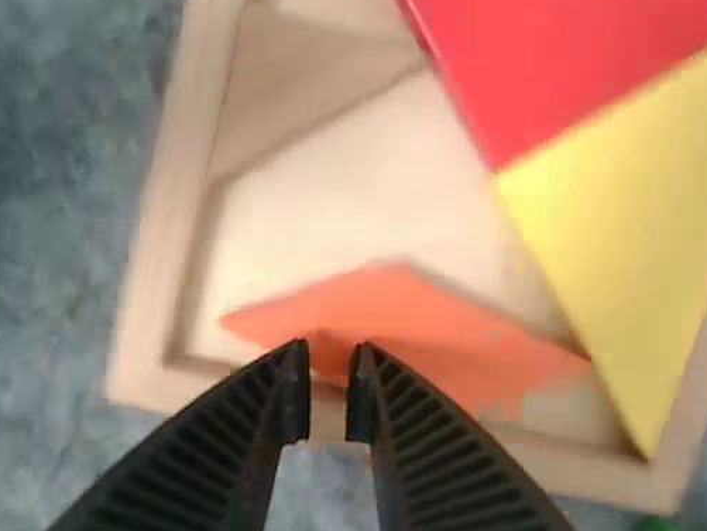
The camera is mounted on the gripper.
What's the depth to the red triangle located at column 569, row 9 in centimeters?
11.9cm
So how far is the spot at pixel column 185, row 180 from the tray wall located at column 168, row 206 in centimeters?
0.6cm
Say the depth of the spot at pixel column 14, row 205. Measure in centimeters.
12.2cm
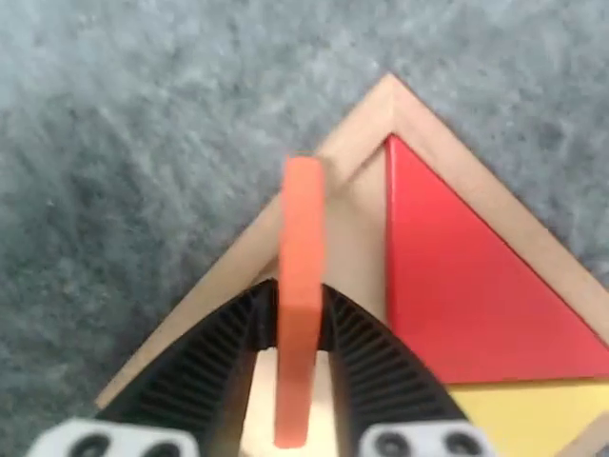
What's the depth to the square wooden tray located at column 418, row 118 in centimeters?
11.1cm
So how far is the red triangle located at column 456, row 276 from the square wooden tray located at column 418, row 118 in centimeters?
4.4cm
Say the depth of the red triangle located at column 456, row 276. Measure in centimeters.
11.9cm
